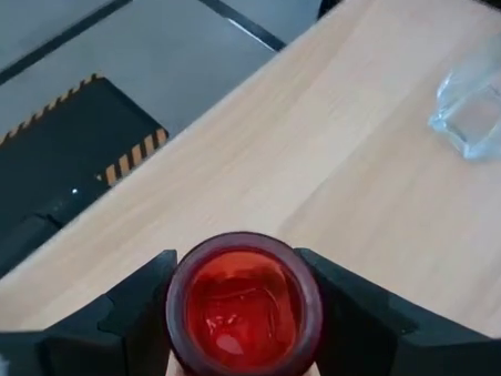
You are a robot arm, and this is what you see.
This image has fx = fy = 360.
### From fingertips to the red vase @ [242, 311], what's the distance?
I estimate 2.6 cm.

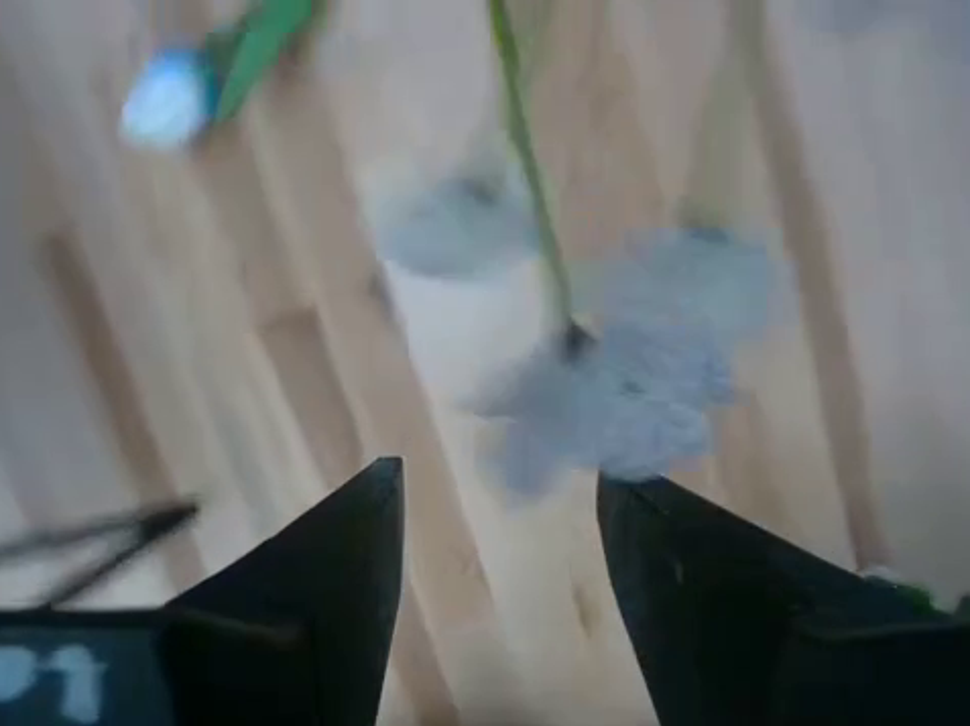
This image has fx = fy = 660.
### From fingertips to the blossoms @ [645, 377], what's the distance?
I estimate 21.9 cm.

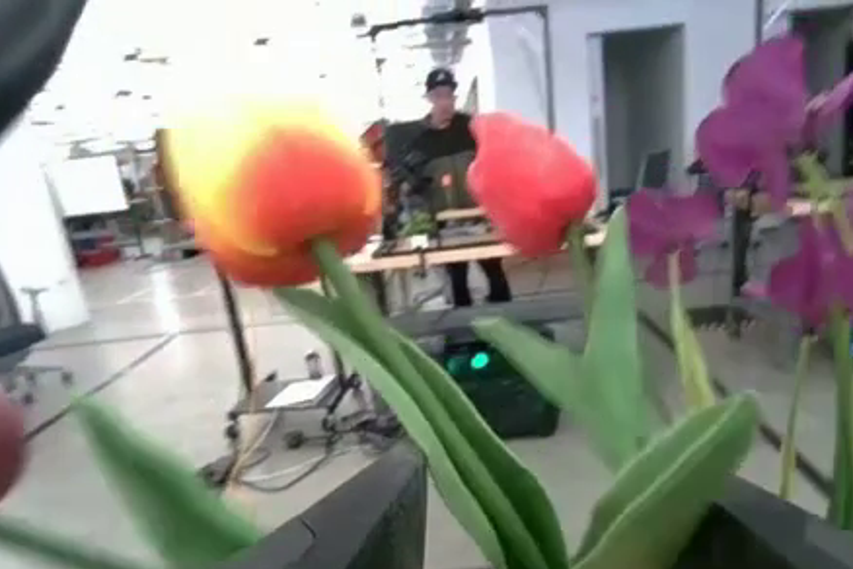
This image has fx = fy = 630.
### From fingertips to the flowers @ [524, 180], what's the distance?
I estimate 10.4 cm.

